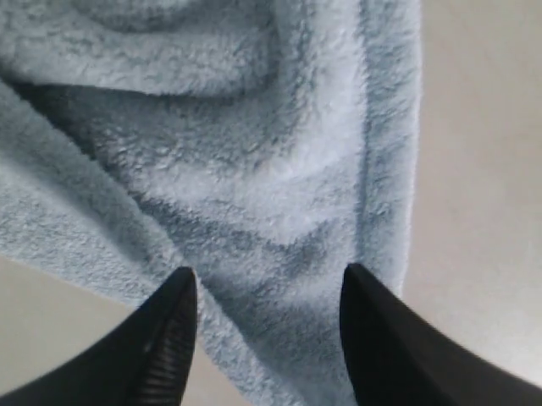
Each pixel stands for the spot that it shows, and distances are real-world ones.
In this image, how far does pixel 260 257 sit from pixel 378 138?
0.066 metres

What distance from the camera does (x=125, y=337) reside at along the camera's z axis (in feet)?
0.262

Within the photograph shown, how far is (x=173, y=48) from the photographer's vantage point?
131 mm

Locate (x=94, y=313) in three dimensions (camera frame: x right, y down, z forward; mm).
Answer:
(-77, 56, 185)

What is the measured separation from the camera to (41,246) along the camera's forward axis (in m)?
0.156

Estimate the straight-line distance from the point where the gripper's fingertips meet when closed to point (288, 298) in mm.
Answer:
58

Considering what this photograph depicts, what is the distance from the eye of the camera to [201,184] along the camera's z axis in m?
0.147

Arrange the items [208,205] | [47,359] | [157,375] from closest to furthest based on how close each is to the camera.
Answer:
[157,375], [208,205], [47,359]

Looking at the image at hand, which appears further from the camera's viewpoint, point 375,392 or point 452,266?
point 452,266

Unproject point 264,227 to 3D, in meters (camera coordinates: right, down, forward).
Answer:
(-0.002, 0.016, 0.161)

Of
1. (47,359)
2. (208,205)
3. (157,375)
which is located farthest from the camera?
(47,359)

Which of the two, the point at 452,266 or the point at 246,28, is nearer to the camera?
the point at 246,28

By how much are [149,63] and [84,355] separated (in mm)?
90

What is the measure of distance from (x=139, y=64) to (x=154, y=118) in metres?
0.018

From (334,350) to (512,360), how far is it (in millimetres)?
85

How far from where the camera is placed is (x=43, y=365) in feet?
0.642

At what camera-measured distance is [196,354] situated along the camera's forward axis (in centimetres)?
19.5

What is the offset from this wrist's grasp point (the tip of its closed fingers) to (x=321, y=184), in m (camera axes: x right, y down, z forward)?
(0.020, -0.032, 0.033)

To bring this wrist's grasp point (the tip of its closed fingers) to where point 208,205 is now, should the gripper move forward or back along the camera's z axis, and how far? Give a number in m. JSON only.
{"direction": "forward", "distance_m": 0.035}

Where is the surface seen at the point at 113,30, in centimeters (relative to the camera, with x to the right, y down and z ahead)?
(-4.8, -4.8, 13.0)

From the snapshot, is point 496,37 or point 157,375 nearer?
point 157,375

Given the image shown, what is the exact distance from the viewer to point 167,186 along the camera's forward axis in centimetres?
14.7

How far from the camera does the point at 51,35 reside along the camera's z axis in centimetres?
12.7

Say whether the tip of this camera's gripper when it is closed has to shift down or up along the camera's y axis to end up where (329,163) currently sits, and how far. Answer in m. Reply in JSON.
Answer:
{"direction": "up", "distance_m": 0.040}

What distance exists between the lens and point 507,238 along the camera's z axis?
170mm

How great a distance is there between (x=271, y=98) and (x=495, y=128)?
0.083 metres

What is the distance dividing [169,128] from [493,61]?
4.37 inches
